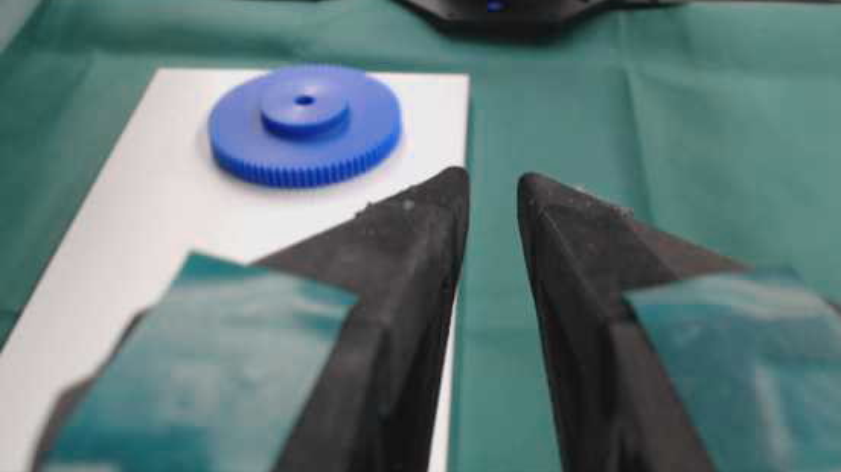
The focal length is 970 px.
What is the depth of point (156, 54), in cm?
66.5
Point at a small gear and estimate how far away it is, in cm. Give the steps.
Position in the image: (306, 127)
Edges: (211, 135), (400, 116)
Size in pixels = sqrt((400 - 211)**2 + (135 - 116)**2) = 190 px
Real size ~ 11.0 cm
Distance = focal length * real size / size in pixels = 970 * 11.0 / 190 = 56.2 cm
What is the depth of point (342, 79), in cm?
60.9
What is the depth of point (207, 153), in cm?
56.8
